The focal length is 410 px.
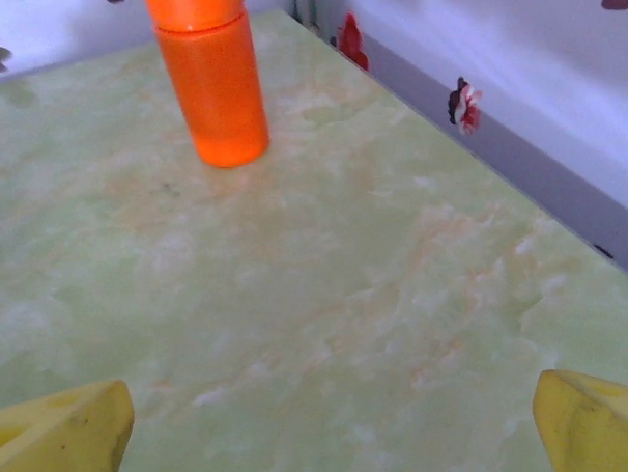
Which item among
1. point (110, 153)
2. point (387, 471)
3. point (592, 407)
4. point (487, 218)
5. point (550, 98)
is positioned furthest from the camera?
point (110, 153)

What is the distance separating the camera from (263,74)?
0.357 metres

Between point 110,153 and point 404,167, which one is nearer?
point 404,167

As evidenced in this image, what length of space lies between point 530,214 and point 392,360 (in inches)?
5.04

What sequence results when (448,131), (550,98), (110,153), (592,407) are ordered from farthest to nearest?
(448,131) > (110,153) > (550,98) > (592,407)

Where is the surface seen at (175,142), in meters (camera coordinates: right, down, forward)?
(-0.101, -0.068, 0.298)

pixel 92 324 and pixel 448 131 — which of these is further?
pixel 448 131

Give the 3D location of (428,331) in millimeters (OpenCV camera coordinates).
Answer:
(55, 45, 191)

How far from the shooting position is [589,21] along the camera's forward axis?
0.733 feet

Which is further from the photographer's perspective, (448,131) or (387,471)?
(448,131)

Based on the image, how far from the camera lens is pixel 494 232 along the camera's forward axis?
229 millimetres

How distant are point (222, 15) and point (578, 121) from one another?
0.735 ft

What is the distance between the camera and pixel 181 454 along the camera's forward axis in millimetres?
162

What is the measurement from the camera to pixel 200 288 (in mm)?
214

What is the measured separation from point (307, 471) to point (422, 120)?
0.805 feet

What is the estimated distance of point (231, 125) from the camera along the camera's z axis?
0.820 ft

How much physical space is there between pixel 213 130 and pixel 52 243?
0.116 meters

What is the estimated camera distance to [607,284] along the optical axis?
0.665ft

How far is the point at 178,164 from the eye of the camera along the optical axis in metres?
0.281

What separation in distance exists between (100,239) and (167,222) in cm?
3.9

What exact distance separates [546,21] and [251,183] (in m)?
0.210

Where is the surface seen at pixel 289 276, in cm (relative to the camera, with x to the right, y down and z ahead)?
(-1.3, 2.1, 21.6)

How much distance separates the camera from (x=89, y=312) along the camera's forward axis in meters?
0.207
